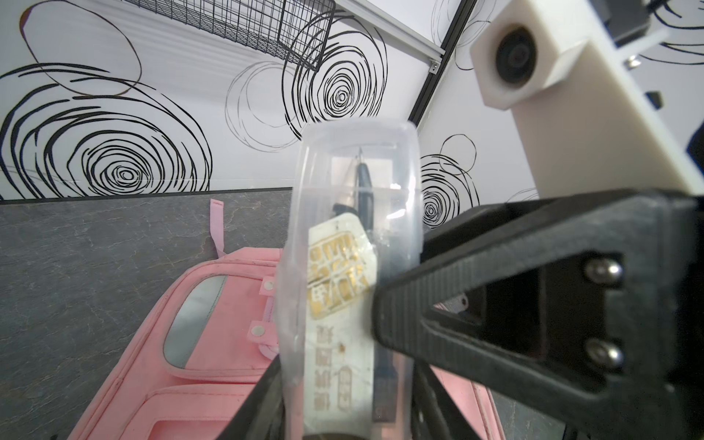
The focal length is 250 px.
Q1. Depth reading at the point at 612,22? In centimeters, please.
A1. 8.2 centimetres, roughly.

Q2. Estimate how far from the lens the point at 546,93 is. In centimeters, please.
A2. About 9.9 centimetres from the camera.

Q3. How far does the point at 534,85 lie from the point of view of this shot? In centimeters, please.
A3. Close to 9.4 centimetres.

